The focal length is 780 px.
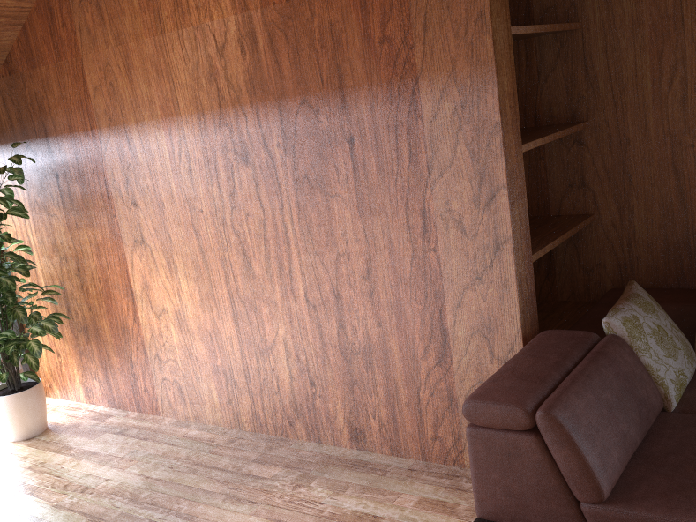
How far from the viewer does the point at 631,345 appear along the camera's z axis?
8.24 feet

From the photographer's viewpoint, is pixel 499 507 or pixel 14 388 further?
pixel 14 388

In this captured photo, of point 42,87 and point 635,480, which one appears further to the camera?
point 42,87

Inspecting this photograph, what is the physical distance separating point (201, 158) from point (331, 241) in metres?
0.70

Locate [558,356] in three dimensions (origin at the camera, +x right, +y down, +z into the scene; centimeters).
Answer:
(63, 29, 236)

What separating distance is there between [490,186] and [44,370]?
2964 millimetres

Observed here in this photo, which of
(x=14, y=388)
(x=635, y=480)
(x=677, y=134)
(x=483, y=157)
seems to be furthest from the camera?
(x=14, y=388)

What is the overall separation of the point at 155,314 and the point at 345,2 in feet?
5.77

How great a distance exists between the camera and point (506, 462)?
2134mm

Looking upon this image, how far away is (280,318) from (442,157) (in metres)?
1.03

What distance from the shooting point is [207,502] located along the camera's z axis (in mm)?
2936

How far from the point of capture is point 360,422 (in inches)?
124

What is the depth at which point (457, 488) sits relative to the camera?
278cm

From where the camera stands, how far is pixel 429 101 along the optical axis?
262cm

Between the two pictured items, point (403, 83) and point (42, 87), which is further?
point (42, 87)

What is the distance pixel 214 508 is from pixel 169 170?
1.44 metres

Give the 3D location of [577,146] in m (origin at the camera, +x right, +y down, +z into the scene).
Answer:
(0.93, -0.46, 3.24)

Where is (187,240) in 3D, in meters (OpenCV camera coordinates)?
(-0.71, -0.09, 3.44)

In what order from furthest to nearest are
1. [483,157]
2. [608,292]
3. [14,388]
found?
1. [14,388]
2. [608,292]
3. [483,157]

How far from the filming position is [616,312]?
2.56 metres

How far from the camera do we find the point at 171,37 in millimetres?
3183

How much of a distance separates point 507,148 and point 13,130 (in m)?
2.63

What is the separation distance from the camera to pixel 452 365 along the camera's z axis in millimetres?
2831
